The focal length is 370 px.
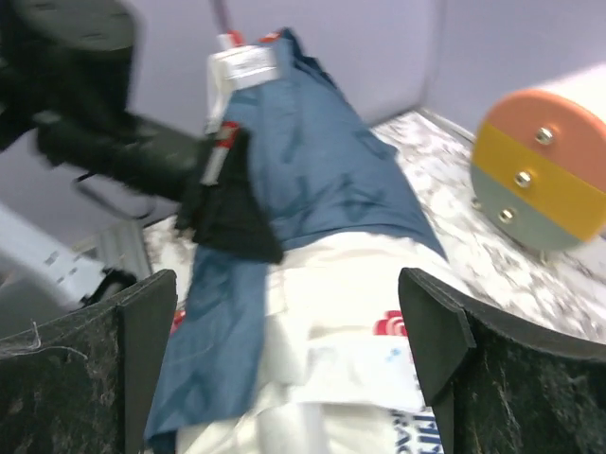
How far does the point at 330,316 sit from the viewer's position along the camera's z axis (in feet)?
0.883

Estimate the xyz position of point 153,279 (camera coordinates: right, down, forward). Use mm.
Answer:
(-52, 18, 129)

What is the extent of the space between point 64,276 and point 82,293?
0.103 feet

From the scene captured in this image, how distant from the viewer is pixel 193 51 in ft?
2.130

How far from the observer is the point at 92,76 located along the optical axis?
0.206m

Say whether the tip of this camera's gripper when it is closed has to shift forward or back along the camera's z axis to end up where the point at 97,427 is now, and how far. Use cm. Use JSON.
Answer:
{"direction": "back", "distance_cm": 5.8}

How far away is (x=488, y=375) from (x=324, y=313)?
19.2 cm

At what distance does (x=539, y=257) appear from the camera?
1.977 ft

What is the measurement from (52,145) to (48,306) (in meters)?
0.562

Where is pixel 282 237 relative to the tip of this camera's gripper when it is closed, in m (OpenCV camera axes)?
(-0.013, -0.010, 0.191)

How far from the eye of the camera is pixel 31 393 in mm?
69

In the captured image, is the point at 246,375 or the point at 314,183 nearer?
the point at 246,375

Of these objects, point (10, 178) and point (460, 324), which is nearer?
point (460, 324)

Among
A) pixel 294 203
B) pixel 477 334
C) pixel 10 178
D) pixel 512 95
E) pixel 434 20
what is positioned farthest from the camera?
pixel 434 20

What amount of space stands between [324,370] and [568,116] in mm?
454

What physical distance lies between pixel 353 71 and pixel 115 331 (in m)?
0.823

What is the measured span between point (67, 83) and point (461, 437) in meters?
0.248

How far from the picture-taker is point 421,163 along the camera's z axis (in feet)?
2.601

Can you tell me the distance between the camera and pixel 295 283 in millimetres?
299

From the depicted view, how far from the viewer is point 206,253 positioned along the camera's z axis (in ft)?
1.116

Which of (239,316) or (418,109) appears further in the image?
(418,109)

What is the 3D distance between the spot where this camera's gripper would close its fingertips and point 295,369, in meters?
0.111

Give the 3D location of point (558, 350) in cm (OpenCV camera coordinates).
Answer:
(4.5, 2.2, 6.6)

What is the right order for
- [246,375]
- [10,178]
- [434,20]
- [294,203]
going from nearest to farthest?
[246,375]
[294,203]
[10,178]
[434,20]

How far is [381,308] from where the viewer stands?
274 millimetres

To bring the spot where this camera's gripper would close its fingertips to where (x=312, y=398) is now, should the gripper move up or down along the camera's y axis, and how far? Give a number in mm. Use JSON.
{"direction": "down", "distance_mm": 84}

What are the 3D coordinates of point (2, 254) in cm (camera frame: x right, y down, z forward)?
(-35.4, 3.1, 43.1)
